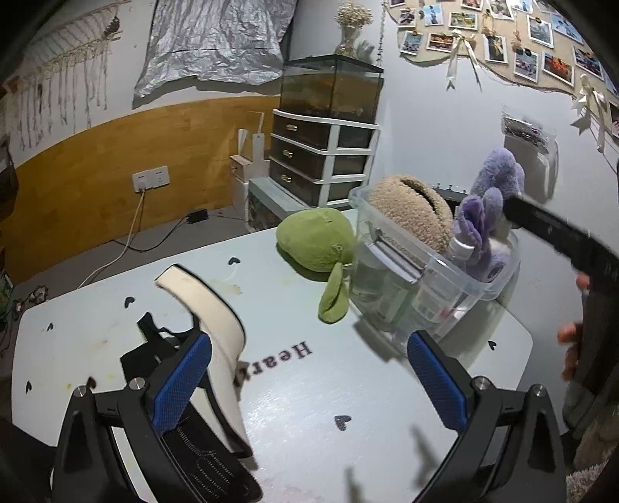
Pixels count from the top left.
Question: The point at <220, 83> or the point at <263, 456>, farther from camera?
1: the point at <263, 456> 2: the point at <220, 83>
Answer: 2

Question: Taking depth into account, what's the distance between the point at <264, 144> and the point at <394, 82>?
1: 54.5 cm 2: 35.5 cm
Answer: 1

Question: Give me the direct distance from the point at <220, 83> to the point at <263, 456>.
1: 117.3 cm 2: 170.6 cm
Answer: 1

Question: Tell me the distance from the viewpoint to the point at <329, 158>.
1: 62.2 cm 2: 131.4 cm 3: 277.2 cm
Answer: 1

